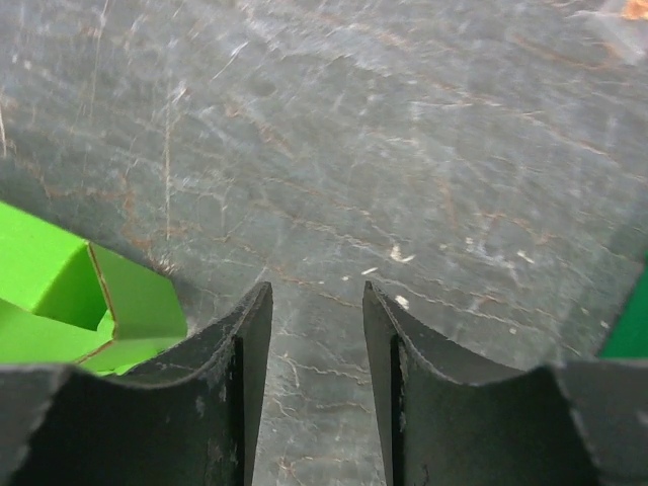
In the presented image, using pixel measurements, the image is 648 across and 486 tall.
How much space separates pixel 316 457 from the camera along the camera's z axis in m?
0.19

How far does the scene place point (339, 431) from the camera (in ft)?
0.63

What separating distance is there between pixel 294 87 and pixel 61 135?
4.82 inches

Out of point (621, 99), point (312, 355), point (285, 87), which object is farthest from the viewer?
point (621, 99)

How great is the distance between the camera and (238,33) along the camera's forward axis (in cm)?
22.0

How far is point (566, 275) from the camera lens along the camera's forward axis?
0.724ft

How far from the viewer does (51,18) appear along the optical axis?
0.21 metres

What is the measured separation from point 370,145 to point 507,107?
0.294ft

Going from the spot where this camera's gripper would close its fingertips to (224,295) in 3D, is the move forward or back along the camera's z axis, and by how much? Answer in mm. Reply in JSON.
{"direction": "forward", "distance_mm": 46}

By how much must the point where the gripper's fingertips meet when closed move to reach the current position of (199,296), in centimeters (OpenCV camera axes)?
(-5.8, 0.7, 4.4)

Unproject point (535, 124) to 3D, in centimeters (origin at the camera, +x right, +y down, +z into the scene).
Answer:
(12.7, -7.2, 23.5)

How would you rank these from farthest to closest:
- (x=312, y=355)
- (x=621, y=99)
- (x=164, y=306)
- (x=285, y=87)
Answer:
(x=621, y=99) > (x=285, y=87) > (x=312, y=355) > (x=164, y=306)

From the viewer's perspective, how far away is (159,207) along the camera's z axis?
198mm

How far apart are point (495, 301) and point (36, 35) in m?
0.28

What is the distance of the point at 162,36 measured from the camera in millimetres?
214

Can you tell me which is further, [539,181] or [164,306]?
[539,181]

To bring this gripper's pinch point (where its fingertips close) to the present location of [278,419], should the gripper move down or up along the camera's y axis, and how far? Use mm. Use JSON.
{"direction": "down", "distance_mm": 66}

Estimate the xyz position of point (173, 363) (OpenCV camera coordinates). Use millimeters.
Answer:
(-29, 24, 78)

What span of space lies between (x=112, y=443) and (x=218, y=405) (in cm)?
3.0

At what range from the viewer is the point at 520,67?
0.24 m

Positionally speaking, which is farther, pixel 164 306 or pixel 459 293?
pixel 459 293

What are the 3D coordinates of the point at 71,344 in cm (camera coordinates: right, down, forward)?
(-11.5, 4.6, 18.0)

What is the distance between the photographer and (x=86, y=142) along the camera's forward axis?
0.653 ft

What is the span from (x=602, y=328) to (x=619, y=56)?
0.571ft

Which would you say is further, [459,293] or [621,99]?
[621,99]

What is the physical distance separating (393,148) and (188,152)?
11.0cm

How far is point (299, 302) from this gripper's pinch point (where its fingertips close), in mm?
52
